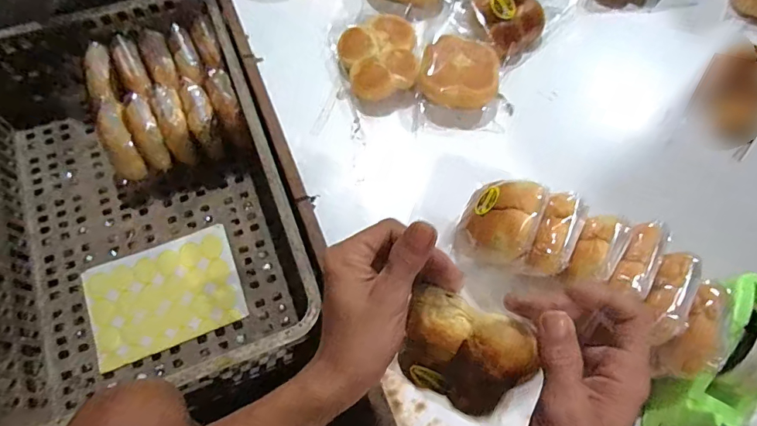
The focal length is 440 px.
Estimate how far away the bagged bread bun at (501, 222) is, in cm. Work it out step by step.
Edge pixels: (517, 180), (488, 263)
True span ≈ 9.9 cm
Span in the image = √((517 - 488)² + (263 - 180)²) = 88 px
Depth = focal length × true span / span in the image = 440 × 9.9 / 88 = 49.5 cm
